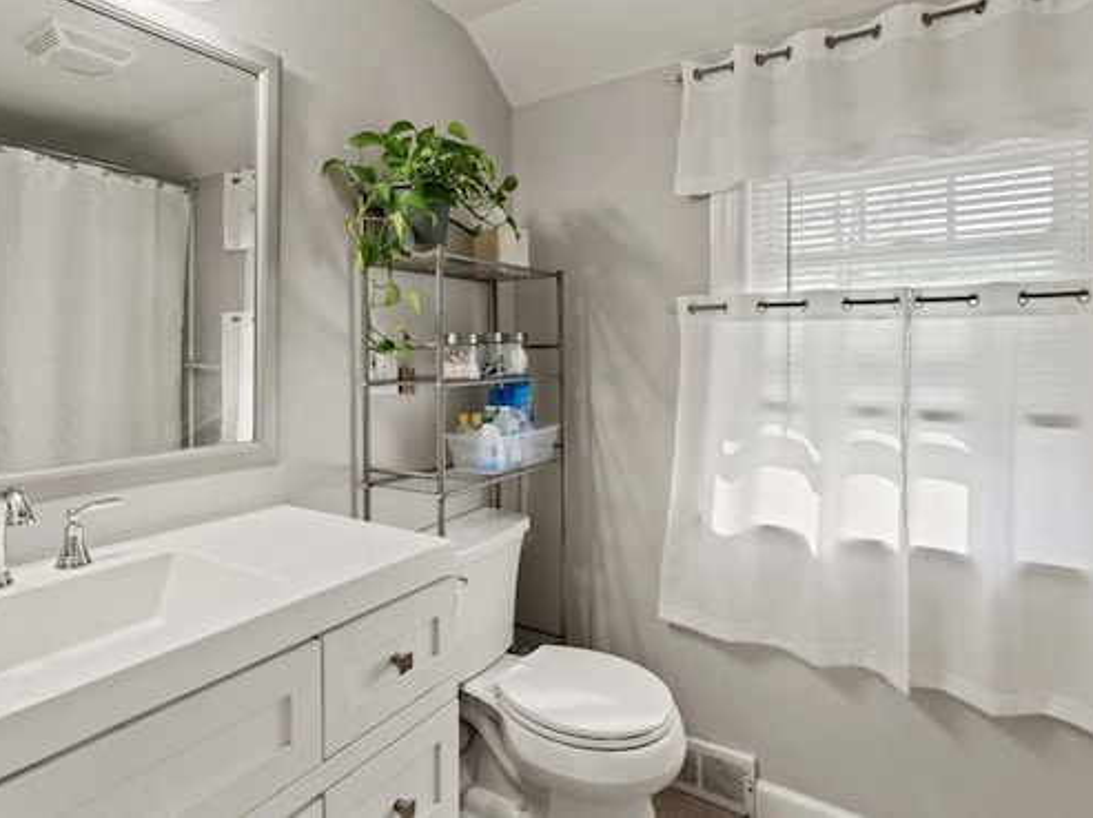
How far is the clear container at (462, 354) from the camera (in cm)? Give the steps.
Edges: (462, 333), (462, 380)
Actual size ≈ 12.6 cm
Size in pixels = 380 - 333 = 47 px
Focal length ≈ 670 px
Depth = focal length * actual size / size in pixels = 670 * 12.6 / 47 = 179.6 cm
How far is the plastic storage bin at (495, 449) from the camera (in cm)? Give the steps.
Edges: (447, 446), (557, 444)
Actual size ≈ 30.5 cm
Size in pixels = sqrt((557 - 447)^2 + (446 - 444)^2) = 110 px
Depth = focal length * actual size / size in pixels = 670 * 30.5 / 110 = 185.8 cm
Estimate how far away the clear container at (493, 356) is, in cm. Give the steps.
Edges: (494, 331), (494, 375)
Actual size ≈ 13.0 cm
Size in pixels = 375 - 331 = 44 px
Depth = focal length * actual size / size in pixels = 670 * 13.0 / 44 = 198.0 cm
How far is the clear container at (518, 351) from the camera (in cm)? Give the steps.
Edges: (517, 331), (517, 375)
Actual size ≈ 13.1 cm
Size in pixels = 375 - 331 = 44 px
Depth = focal length * actual size / size in pixels = 670 * 13.1 / 44 = 199.5 cm
